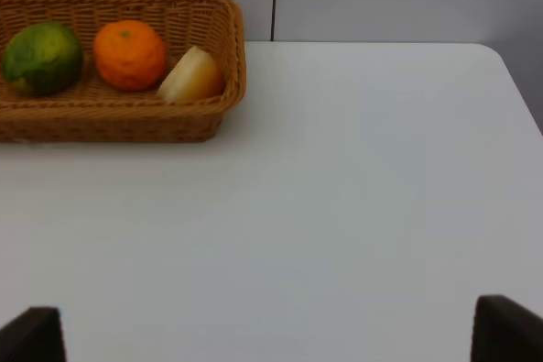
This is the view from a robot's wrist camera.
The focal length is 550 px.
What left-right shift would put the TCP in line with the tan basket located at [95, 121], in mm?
left by 140 mm
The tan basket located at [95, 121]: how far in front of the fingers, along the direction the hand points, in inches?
about 15 in
